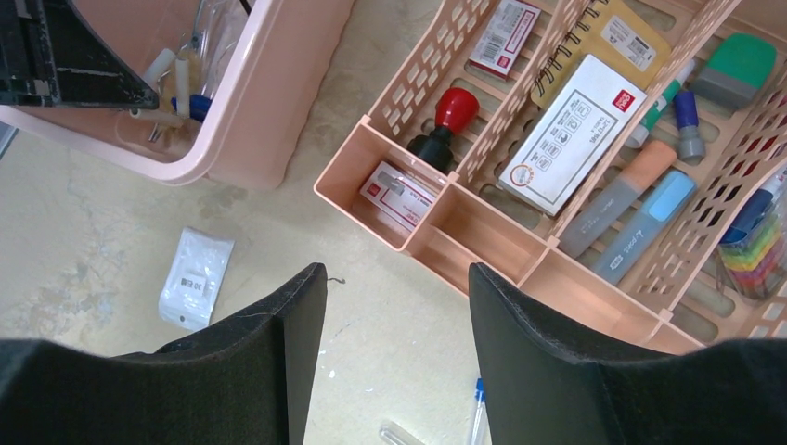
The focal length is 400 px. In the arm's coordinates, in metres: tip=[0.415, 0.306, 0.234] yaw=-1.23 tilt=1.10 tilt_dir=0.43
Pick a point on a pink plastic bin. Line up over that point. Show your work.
Pink plastic bin: pixel (238, 148)
Where the gripper would land: (443, 292)
Offset right in the image ~ -0.137 m
Offset up in the image ~ 0.101 m
Image right, in the arm's axes = (cos(yaw), sin(yaw)) = (cos(-1.23), sin(-1.23)) = (0.334, -0.942)
Image up, in the arm's axes = (-sin(yaw), cos(yaw)) = (0.942, 0.334)
Move = offset right * image right + offset up * image up = -0.137 * (0.334, -0.942) + 0.101 * (0.942, 0.334) = (0.049, 0.163) m
Target = tip + move = (0.415, 0.306) + (0.049, 0.163) = (0.464, 0.469) m
Distance to move = sqrt(0.049**2 + 0.163**2) = 0.170 m
Lined up to begin with (within 0.02 m)? 0.170 >= 0.02, so no
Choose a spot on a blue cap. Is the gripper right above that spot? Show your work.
Blue cap: pixel (684, 101)
Where the gripper would land: (443, 292)
Offset right in the image ~ 0.203 m
Offset up in the image ~ 0.151 m
Image right, in the arm's axes = (cos(yaw), sin(yaw)) = (cos(-1.23), sin(-1.23)) = (0.334, -0.942)
Image up, in the arm's axes = (-sin(yaw), cos(yaw)) = (0.942, 0.334)
Move = offset right * image right + offset up * image up = 0.203 * (0.334, -0.942) + 0.151 * (0.942, 0.334) = (0.210, -0.141) m
Target = tip + move = (0.415, 0.306) + (0.210, -0.141) = (0.625, 0.165) m
Distance to move = sqrt(0.210**2 + (-0.141)**2) = 0.253 m
Lined up (within 0.02 m)? 0.253 >= 0.02, so no
